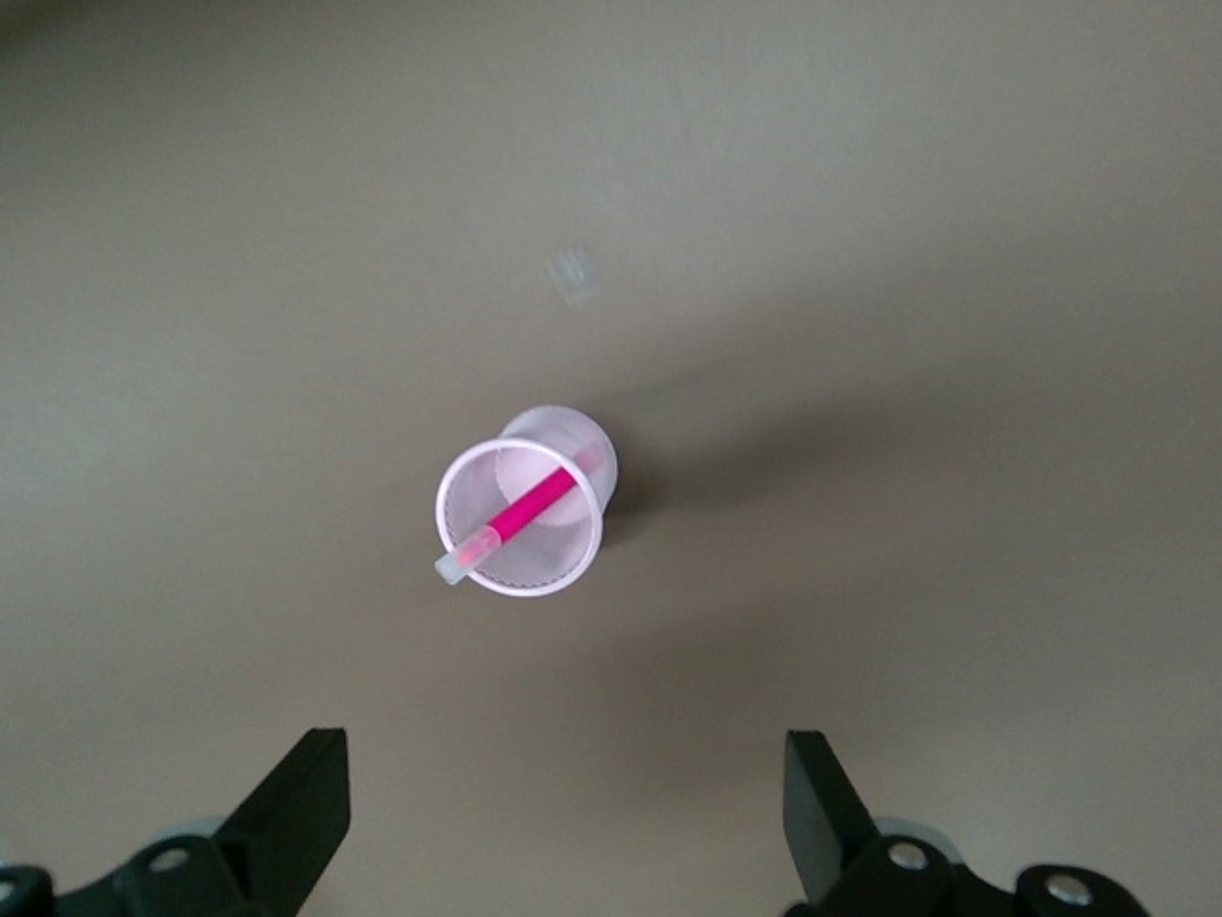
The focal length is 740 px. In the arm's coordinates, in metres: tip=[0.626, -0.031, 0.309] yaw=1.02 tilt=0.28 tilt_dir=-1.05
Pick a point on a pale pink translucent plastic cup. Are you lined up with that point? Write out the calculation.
Pale pink translucent plastic cup: pixel (520, 516)
Where the gripper would land: (667, 403)
Offset right in the picture: about -0.074 m
Offset up in the picture: about -0.043 m
Picture right, in the arm's axes = (cos(yaw), sin(yaw)) = (cos(1.02), sin(1.02)) = (0.523, 0.852)
Picture up, in the arm's axes = (-sin(yaw), cos(yaw)) = (-0.852, 0.523)
Move = offset right * picture right + offset up * picture up = -0.074 * (0.523, 0.852) + (-0.043) * (-0.852, 0.523) = (-0.002, -0.086) m
Target = tip + move = (0.626, -0.031) + (-0.002, -0.086) = (0.624, -0.117) m
Distance to move = sqrt((-0.002)^2 + (-0.086)^2) = 0.086 m
Lined up (within 0.02 m)? 0.086 >= 0.02, so no
